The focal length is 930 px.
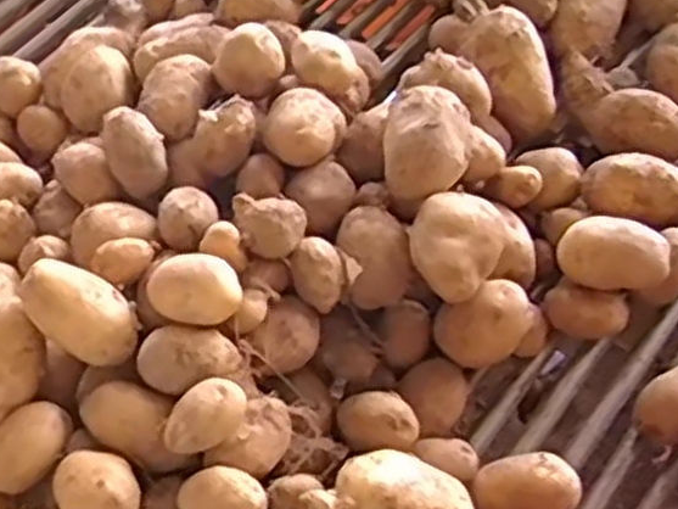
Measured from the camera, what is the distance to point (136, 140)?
0.768 metres

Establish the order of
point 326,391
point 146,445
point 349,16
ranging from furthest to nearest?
point 349,16 > point 326,391 > point 146,445

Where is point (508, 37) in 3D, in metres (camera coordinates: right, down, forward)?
(0.159, -0.204, 0.875)

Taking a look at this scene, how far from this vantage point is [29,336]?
0.665m

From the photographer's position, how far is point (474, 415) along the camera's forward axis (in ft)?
5.418

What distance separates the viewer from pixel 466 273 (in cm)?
70.8

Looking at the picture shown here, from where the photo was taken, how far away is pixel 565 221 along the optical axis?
0.810m

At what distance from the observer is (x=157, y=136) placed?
0.781 m

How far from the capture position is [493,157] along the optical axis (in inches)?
31.91

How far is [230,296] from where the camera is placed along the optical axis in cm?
66.3

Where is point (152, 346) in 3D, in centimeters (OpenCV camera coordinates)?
(-13.0, 6.4, 65.2)

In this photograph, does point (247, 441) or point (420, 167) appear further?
point (420, 167)

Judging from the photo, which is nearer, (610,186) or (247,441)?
(247,441)

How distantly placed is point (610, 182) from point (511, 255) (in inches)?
4.23

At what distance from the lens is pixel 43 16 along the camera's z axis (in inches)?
45.84

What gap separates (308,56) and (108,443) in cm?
38.0

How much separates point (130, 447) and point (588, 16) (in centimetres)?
60.7

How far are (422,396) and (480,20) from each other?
1.241 feet

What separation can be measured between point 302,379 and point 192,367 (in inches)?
4.21

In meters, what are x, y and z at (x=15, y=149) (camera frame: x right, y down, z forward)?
(-0.317, -0.103, 0.907)

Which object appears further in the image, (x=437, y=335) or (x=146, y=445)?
(x=437, y=335)

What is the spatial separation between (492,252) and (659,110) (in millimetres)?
243

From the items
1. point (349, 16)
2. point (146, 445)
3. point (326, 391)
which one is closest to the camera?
point (146, 445)
